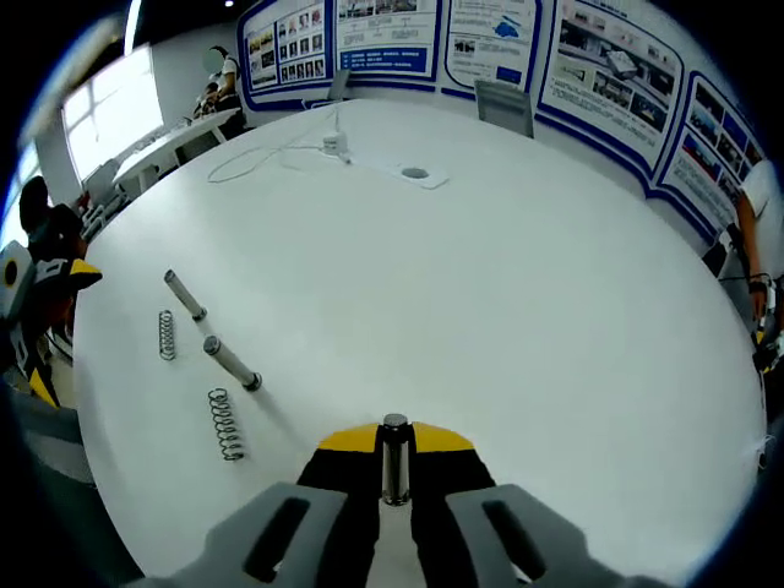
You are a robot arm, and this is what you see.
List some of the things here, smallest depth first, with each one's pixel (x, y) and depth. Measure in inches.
metal coil spring: [228, 436]; 5.3 in
white power adapter: [336, 143]; 14.8 in
gray chair: [500, 104]; 36.9 in

